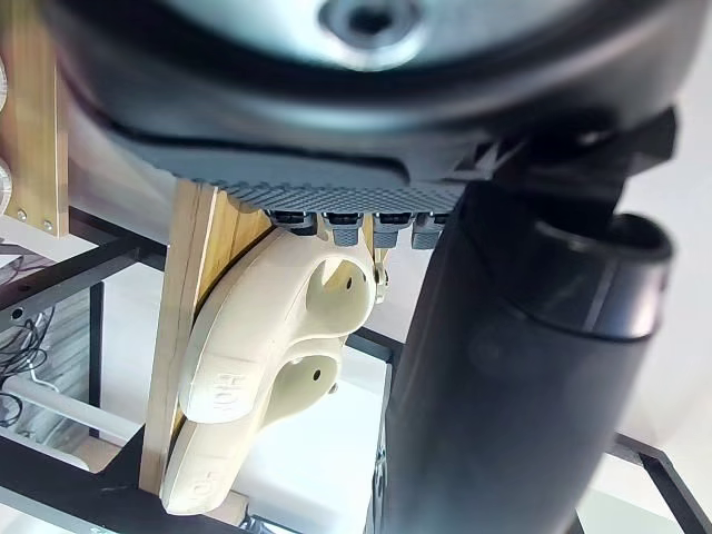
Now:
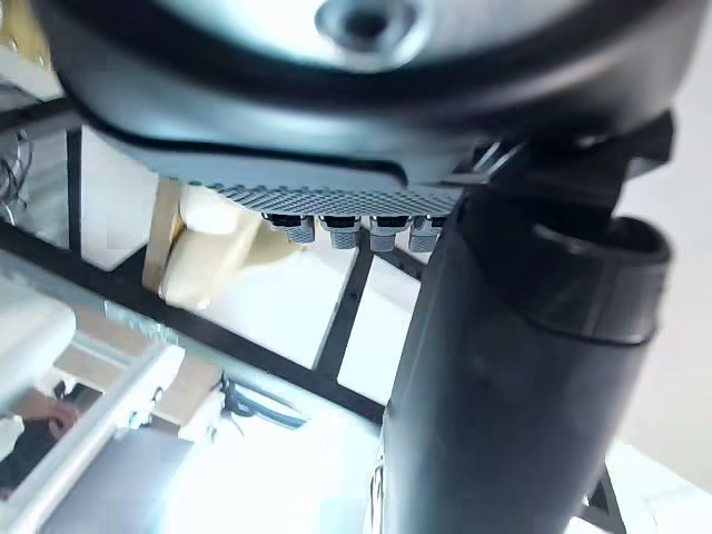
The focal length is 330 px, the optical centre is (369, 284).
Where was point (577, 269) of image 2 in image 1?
on the gripper
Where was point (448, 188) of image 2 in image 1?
on the gripper
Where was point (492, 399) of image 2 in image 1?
on the gripper
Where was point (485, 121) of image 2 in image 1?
on the gripper
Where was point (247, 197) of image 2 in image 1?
on the gripper
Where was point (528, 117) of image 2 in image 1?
on the gripper
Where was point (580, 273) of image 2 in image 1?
on the gripper
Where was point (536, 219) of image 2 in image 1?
on the gripper
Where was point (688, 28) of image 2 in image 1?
on the gripper
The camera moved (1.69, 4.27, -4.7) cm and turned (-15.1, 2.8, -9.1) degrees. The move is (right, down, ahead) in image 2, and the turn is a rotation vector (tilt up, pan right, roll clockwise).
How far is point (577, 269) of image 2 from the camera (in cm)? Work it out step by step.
In image 1: it moves with the camera, so can't triangulate
Depth ≈ 4.2 cm
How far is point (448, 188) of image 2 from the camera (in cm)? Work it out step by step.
In image 1: it moves with the camera, so can't triangulate
Depth ≈ 6.4 cm
